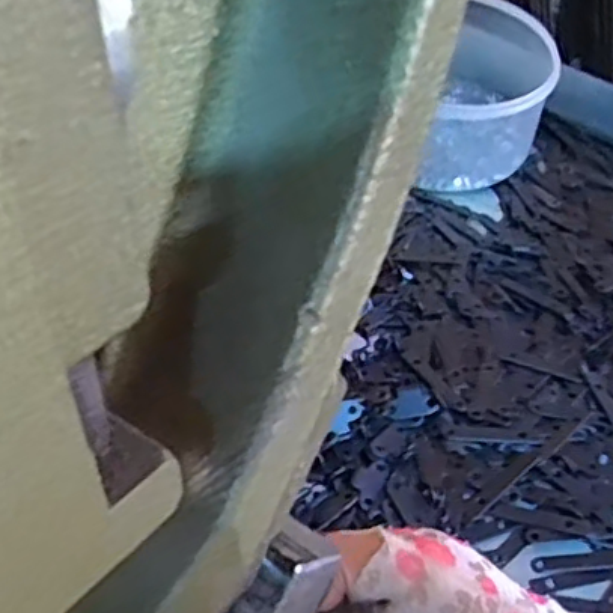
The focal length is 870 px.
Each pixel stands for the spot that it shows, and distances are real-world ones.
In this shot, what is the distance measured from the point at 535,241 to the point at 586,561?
0.23 m

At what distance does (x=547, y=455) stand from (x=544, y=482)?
0.051 ft

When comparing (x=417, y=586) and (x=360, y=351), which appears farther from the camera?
(x=360, y=351)

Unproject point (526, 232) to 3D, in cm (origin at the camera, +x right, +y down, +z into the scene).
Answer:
(14.2, -4.6, 55.9)

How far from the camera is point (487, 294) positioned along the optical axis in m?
0.51

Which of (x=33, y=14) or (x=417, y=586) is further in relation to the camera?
(x=417, y=586)

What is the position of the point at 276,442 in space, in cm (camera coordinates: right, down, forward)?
(-0.5, 2.3, 14.4)

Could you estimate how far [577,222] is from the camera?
22.29 inches

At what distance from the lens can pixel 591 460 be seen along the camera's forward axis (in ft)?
1.37

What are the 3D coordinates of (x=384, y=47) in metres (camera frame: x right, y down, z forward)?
(0.012, -0.036, 0.131)

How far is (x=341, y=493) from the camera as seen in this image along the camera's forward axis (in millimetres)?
404

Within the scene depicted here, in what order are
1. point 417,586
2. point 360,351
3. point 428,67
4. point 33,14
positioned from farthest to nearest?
point 360,351, point 417,586, point 428,67, point 33,14

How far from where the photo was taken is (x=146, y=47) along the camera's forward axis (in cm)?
13.0

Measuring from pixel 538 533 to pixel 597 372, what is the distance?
11.2cm

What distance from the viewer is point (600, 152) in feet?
2.11

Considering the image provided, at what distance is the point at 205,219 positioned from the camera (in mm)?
148

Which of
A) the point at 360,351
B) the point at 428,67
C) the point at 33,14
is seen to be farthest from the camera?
the point at 360,351

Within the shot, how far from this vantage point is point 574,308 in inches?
19.79

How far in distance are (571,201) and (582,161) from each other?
0.06 metres

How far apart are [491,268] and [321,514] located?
0.676 ft

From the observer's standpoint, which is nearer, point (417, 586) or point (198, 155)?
point (198, 155)

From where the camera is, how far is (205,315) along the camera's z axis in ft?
0.49

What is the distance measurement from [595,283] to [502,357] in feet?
0.30
